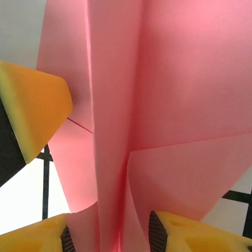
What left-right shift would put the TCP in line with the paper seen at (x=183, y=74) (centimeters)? right: 3 cm
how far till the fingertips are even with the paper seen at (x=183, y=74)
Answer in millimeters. 24 mm
